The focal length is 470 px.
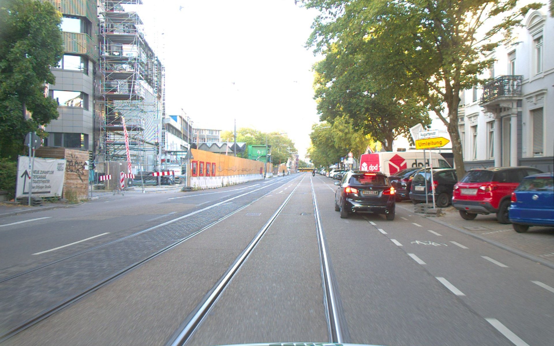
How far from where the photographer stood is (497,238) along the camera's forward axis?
10.7 m

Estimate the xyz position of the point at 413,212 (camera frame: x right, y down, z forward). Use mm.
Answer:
(5050, 1554, 17797)

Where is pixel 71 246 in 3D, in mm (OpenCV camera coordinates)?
(-4242, 1478, 9410)

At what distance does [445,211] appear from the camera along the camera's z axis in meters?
16.9

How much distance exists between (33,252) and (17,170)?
42.6 ft

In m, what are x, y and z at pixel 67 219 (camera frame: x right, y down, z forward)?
(-7.15, 1.57, 15.61)

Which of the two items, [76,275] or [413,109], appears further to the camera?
[413,109]

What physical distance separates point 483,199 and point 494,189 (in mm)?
421

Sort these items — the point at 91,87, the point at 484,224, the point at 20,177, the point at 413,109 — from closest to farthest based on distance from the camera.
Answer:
the point at 484,224 < the point at 20,177 < the point at 413,109 < the point at 91,87

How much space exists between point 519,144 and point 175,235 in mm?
19752

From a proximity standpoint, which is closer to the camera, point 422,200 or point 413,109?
point 422,200

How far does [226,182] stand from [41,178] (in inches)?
1055

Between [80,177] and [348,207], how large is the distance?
1557 centimetres

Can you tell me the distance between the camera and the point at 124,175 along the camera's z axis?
109ft

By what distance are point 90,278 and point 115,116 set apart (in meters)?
41.4

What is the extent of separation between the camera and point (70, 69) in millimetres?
40554

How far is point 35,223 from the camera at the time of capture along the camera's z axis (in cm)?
1451

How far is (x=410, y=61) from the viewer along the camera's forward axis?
1790cm

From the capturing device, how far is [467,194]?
46.7 feet

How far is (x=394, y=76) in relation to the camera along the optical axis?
814 inches

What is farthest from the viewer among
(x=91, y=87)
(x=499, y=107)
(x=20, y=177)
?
(x=91, y=87)

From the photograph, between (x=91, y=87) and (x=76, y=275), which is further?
(x=91, y=87)

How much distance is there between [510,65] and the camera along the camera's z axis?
25669mm
